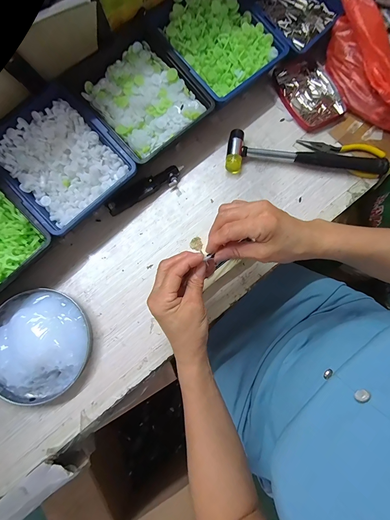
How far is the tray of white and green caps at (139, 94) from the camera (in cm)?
37.5
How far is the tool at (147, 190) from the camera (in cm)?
39.3
